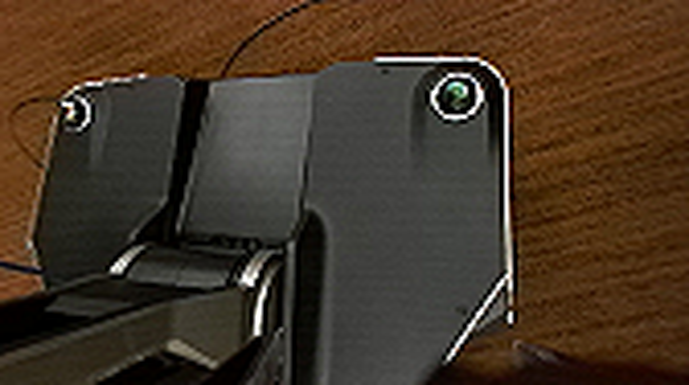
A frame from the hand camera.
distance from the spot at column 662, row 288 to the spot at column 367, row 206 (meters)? 0.514
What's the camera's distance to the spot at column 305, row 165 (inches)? 17.2
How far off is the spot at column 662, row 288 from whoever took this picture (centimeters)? 57.2
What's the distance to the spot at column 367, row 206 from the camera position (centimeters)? 41.0
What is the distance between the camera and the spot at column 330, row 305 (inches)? 16.0
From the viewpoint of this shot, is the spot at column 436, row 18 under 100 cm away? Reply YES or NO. YES
